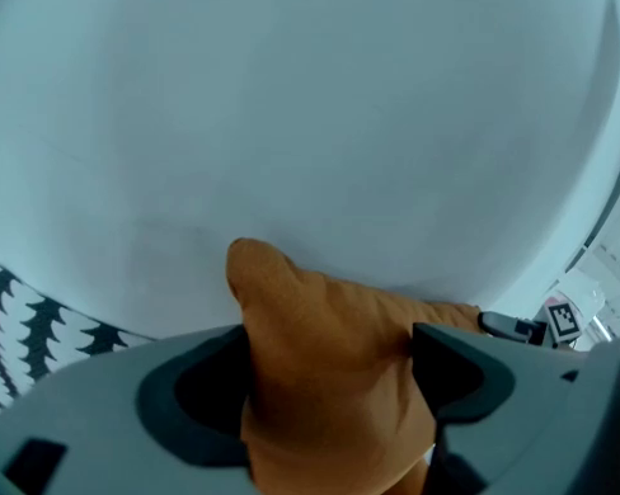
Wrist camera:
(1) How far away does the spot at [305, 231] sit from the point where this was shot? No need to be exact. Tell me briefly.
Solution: The camera is 4 inches from the spot at [305, 231].
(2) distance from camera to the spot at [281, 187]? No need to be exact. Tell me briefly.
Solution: It's about 3 inches away.
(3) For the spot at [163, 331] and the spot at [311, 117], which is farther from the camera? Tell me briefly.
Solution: The spot at [163, 331] is the farther one.
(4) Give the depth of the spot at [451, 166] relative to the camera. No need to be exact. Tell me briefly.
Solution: The camera is 4 inches from the spot at [451, 166].
